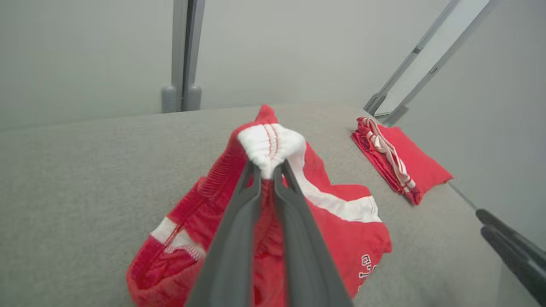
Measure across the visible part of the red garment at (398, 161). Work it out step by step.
Actual span ≈ 17.9 cm
Edges: (358, 124), (429, 189)
Span in the image = sqrt((429 - 358)^2 + (189 - 124)^2) = 96 px
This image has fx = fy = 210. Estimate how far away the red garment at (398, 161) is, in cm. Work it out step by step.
Depth = focal length * actual span / span in the image = 210 * 17.9 / 96 = 39.2 cm
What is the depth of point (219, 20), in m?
0.51
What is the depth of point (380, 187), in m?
0.36
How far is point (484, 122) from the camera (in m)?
0.86
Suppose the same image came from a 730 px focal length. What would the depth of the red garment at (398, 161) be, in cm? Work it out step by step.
Depth = focal length * actual span / span in the image = 730 * 17.9 / 96 = 136.1 cm
